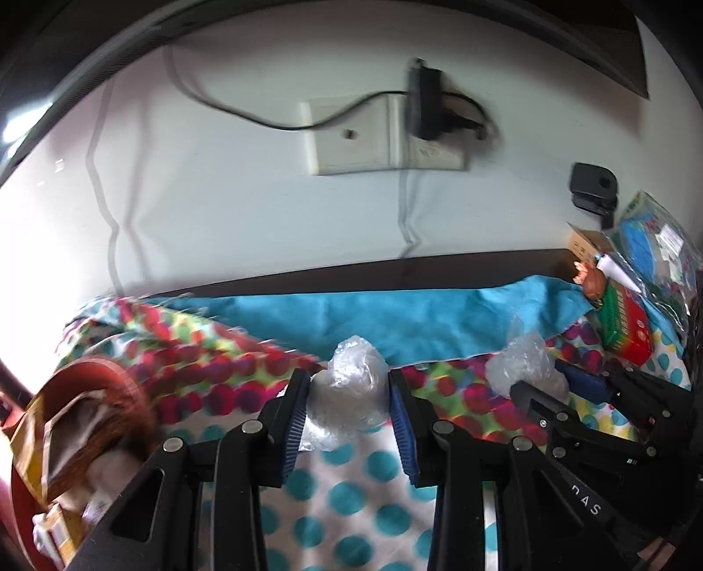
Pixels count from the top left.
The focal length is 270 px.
Prompt: Compared with the crinkly plastic bag @ 347,387, is the spot at 477,272 farther from the camera?
Response: yes

Prompt: closest to cam between the spot at 461,156 and the spot at 176,245?
Response: the spot at 461,156

Prompt: what's the real distance the crinkly plastic bag @ 347,387 to the spot at 176,245
Response: about 310 millimetres

Prompt: Depth reading at the spot at 133,255?
Response: about 293 millimetres

Prompt: In this picture, how far from the camera is the spot at 374,479?
Response: about 153 millimetres

